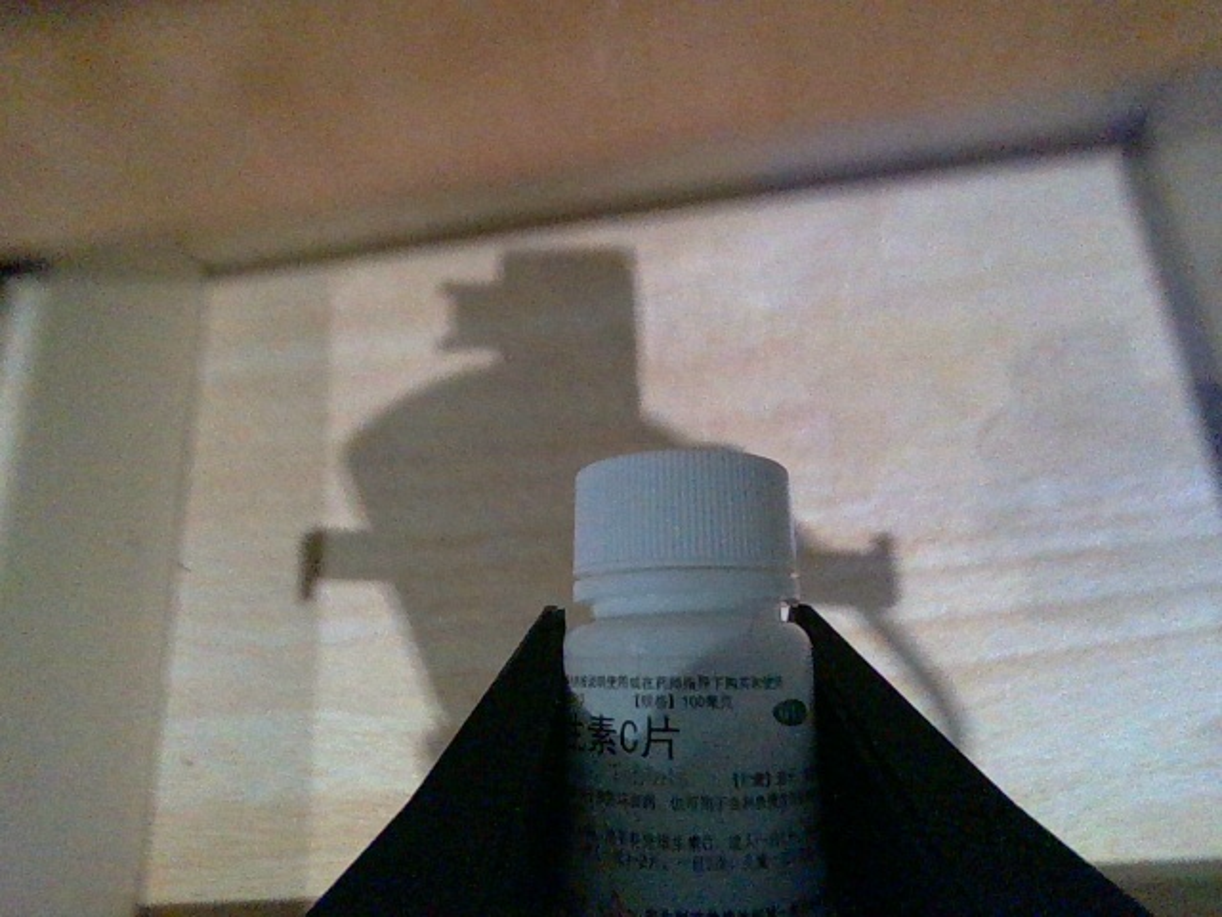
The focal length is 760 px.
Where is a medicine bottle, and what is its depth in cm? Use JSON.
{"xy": [690, 663], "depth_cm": 7.6}
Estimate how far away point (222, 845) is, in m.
0.21
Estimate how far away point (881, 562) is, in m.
0.20
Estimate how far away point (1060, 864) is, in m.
0.06
